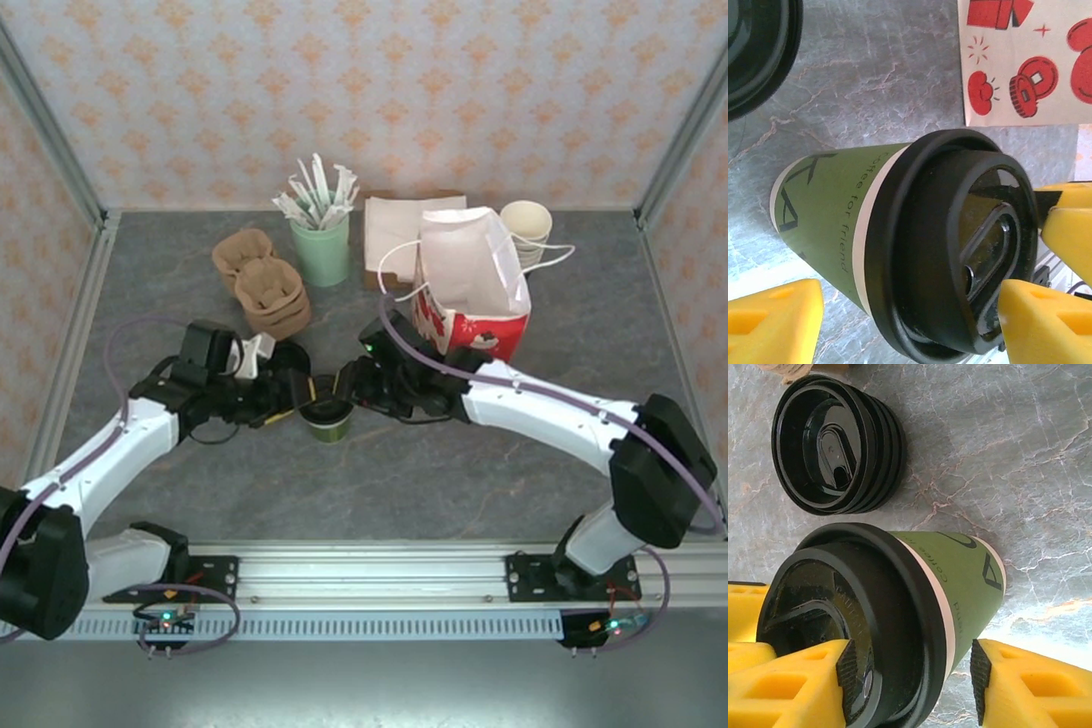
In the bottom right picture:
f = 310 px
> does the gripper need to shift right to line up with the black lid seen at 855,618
no
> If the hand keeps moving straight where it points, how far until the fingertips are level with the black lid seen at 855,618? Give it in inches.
0.8
